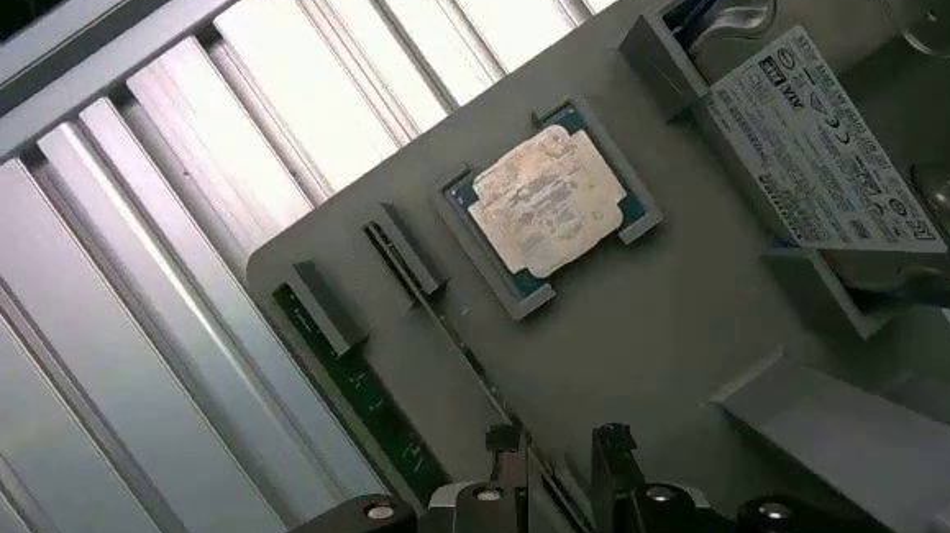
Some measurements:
- If the hard drive and the square silver processor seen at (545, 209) were slid sideways until both sat on one line of sight from the camera, which would be hidden behind the other, the square silver processor or the hard drive?
- The square silver processor.
- Say someone nudges the hard drive straight away from the middle of the picture. Would it slide left or right?
- Right.
- Which way would a fan aimed from the square silver processor at the hard drive push the air, right or left as seen by the camera?
- Right.
- To bring the camera into contact with one of the hard drive or the square silver processor, which needs less travel?
- The hard drive.
- With y measured upward from the image's bottom edge, is the y of the square silver processor greater than the y of the hard drive?
- No.
